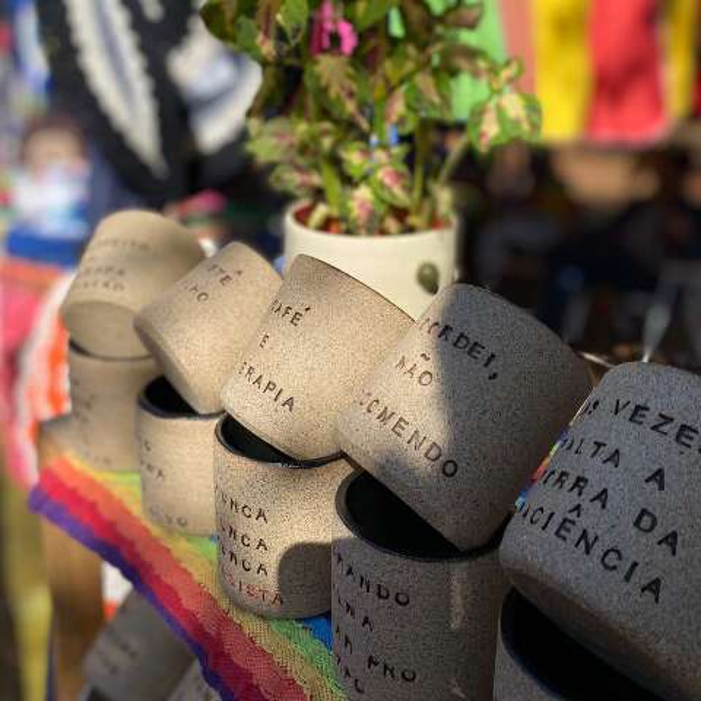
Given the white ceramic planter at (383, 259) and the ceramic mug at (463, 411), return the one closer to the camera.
The ceramic mug.
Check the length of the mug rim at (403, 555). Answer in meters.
0.073 meters.
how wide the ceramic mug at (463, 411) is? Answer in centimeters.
7.9 centimeters.
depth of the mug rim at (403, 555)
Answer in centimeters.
63.4 centimeters.
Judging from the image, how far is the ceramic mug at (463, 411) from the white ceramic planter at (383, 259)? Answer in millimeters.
277 millimeters.
